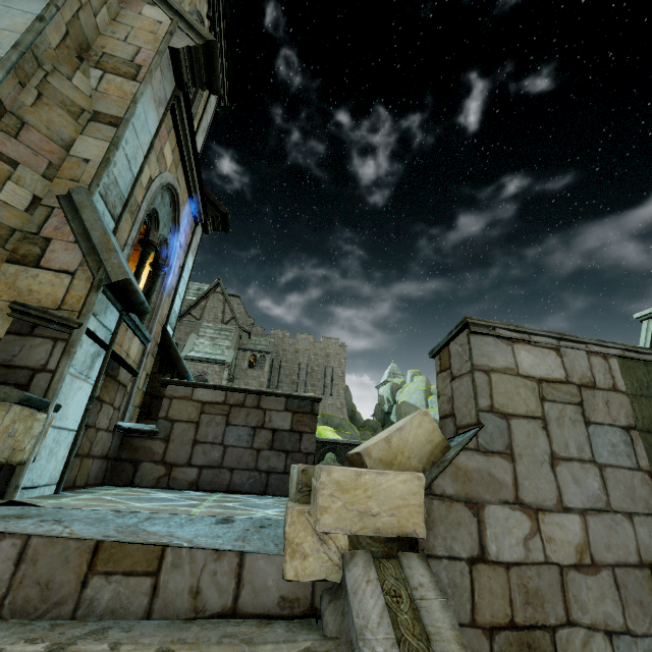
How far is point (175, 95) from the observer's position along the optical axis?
233 inches

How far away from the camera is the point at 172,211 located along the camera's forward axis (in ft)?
23.7

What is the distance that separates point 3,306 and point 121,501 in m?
2.28

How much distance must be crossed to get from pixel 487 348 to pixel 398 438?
3.58 ft

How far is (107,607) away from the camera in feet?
5.38

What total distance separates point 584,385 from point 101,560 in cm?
368

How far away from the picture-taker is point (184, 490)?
4855mm

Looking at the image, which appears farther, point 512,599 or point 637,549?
point 637,549

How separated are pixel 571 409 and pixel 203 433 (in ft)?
15.8

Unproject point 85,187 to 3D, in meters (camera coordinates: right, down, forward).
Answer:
(-2.88, -1.65, 3.90)

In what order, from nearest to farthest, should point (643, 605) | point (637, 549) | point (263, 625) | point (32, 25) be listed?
point (263, 625), point (643, 605), point (637, 549), point (32, 25)

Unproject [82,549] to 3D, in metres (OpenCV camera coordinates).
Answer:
(-1.28, 1.17, 1.71)

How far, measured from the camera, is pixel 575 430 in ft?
8.66

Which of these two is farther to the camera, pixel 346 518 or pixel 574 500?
pixel 574 500

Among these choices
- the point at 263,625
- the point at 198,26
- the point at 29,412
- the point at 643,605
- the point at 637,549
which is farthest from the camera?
the point at 198,26

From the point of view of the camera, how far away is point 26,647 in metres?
1.39

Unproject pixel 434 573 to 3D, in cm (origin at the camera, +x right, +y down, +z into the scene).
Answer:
(67, 153, 202)

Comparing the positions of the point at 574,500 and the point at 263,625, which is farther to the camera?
the point at 574,500

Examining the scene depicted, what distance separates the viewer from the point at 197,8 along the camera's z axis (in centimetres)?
847

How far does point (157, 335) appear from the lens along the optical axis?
23.9 ft

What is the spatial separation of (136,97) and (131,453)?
17.1 feet

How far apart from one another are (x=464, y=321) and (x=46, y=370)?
393 cm

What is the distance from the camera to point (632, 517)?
8.05 feet
